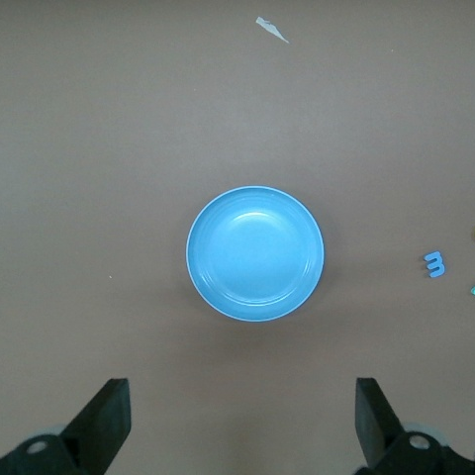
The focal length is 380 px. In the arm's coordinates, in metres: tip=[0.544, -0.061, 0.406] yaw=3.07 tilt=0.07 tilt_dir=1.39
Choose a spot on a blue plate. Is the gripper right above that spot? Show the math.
Blue plate: at (255, 249)
Going straight down, the gripper lands at: (263, 240)
Gap right in the image ≈ -0.012 m
Gap up in the image ≈ -0.014 m
Image right, in the arm's axes = (cos(yaw), sin(yaw)) = (cos(3.07), sin(3.07)) = (-0.997, 0.072)
Image up, in the arm's axes = (-sin(yaw), cos(yaw)) = (-0.072, -0.997)
Move = gap right · image right + gap up · image up = -0.012 · (-0.997, 0.072) + (-0.014) · (-0.072, -0.997) = (0.013, 0.013) m
New position = tip + move = (0.544, -0.061) + (0.013, 0.013) = (0.557, -0.048) m
Distance to move = √(0.013² + 0.013²) = 0.018 m
Lined up (within 0.02 m)? 0.018 < 0.02, so yes
